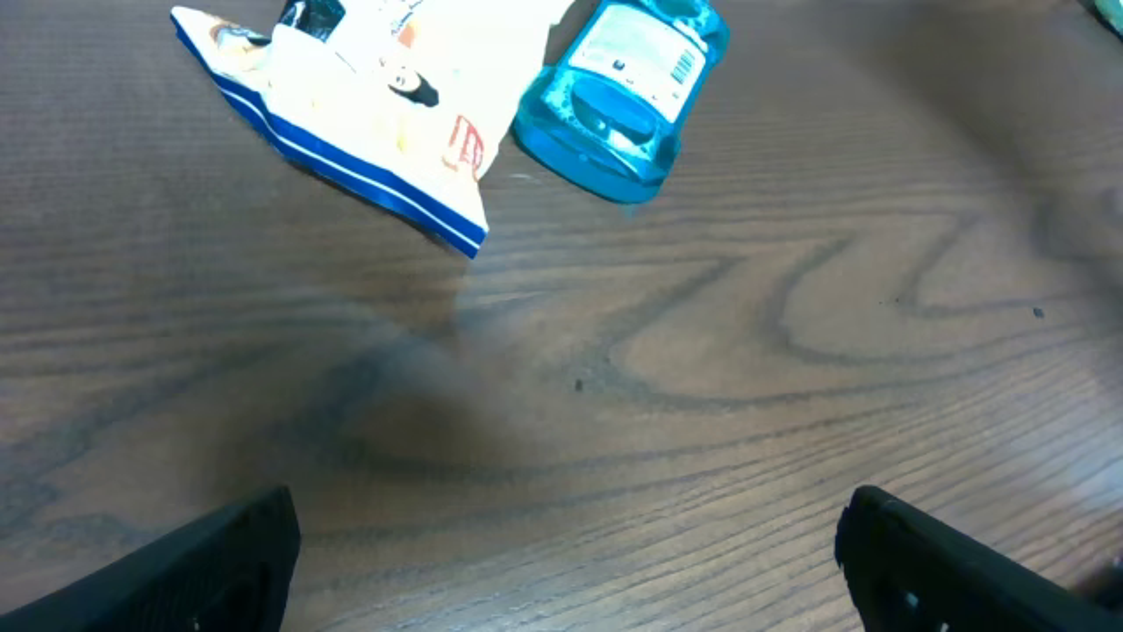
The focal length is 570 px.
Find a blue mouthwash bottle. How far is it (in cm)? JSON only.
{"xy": [606, 104], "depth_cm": 26.0}
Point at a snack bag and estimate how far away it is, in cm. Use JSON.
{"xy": [379, 85], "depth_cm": 20.5}
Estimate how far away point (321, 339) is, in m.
0.214
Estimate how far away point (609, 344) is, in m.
0.250
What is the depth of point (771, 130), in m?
0.335
